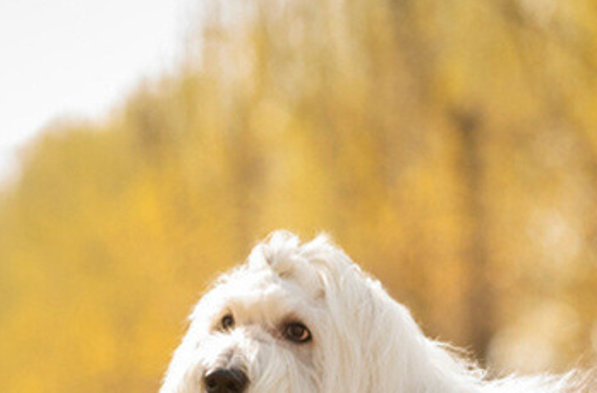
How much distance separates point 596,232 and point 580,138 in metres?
1.38

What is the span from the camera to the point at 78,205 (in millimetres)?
28675

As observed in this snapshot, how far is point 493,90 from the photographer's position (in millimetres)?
18935

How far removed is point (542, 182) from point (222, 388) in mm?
13952

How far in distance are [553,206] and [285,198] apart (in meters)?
4.58

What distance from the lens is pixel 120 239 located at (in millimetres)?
25040

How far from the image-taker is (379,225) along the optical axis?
19.2m

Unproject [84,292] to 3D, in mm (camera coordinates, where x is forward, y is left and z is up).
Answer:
(25712, 4234, -1913)

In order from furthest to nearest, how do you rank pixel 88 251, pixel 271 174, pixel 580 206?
pixel 88 251
pixel 271 174
pixel 580 206

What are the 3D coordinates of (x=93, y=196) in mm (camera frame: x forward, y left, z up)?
(27595, 4355, -4)

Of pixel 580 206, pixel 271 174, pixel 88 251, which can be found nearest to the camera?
pixel 580 206

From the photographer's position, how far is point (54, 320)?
2710cm

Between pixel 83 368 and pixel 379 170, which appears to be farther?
pixel 83 368

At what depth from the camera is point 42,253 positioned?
28.7 m

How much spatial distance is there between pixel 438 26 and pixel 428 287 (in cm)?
388

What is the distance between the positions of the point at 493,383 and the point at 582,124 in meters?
12.0

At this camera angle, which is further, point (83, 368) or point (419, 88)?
point (83, 368)

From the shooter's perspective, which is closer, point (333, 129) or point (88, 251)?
point (333, 129)

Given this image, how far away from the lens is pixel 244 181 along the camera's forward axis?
73.3ft

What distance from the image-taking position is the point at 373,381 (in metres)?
5.62

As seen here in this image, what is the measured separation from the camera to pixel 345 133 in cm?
1963

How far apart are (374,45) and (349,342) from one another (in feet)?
44.5

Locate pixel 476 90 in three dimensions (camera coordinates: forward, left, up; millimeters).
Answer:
(19045, -2657, 1594)
